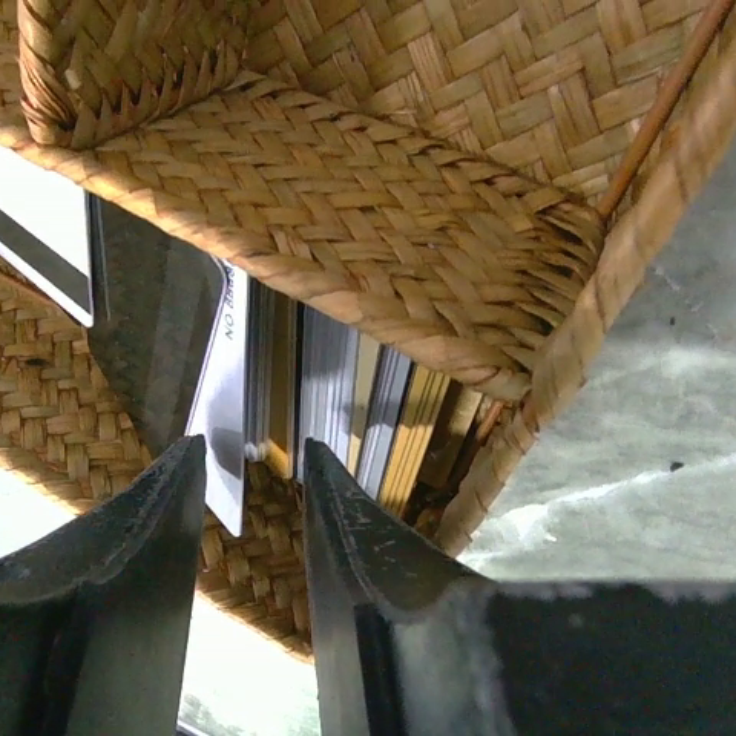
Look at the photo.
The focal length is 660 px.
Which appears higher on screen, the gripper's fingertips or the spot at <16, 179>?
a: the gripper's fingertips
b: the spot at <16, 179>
b
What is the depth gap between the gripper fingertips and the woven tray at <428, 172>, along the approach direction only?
1 inch
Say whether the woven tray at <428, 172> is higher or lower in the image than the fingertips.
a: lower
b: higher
b
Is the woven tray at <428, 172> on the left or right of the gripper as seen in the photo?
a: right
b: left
a
